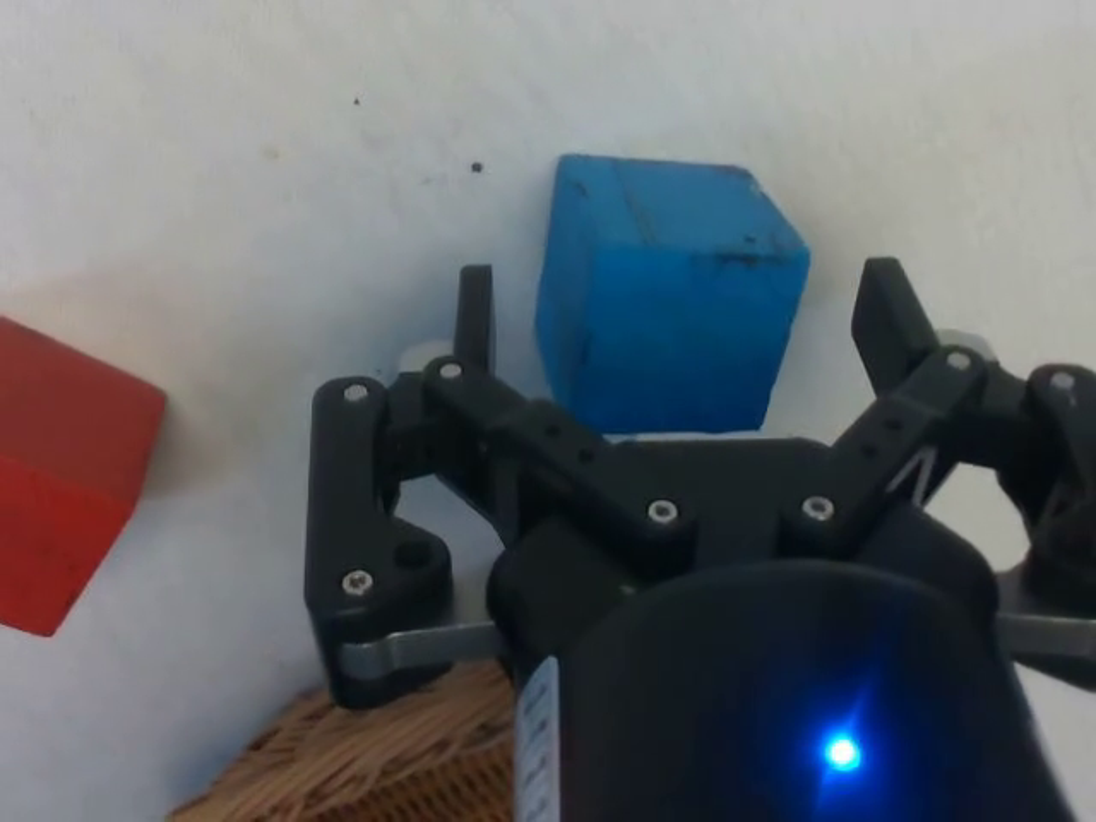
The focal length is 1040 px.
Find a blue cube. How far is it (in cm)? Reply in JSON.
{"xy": [675, 273], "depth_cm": 21.8}
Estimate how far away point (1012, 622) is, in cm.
14.4
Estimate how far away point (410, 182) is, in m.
0.253
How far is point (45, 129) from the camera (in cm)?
23.4
